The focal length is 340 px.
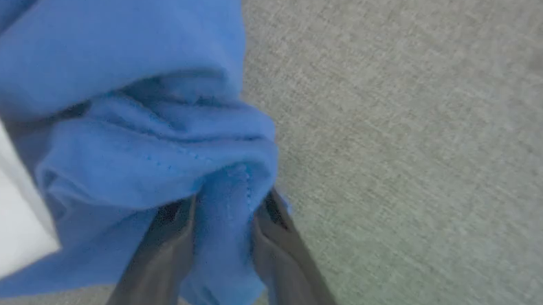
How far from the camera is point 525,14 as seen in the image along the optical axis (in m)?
0.117

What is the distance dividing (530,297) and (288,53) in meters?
0.097

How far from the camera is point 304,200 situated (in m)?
0.103

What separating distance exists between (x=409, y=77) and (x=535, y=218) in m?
0.052

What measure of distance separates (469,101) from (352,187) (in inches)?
1.71

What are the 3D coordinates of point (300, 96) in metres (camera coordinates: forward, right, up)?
(0.107, 0.009, 0.017)

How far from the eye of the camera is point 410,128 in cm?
10.8

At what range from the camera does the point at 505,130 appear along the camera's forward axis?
0.110m

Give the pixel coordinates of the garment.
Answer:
[154,142]

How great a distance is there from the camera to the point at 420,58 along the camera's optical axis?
0.367ft

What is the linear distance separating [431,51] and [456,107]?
0.019m

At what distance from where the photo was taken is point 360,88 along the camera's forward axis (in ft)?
0.357

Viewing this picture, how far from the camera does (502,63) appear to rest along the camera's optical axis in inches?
4.47

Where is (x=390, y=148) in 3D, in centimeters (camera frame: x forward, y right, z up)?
(10.7, 3.4, 0.1)

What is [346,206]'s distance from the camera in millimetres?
104
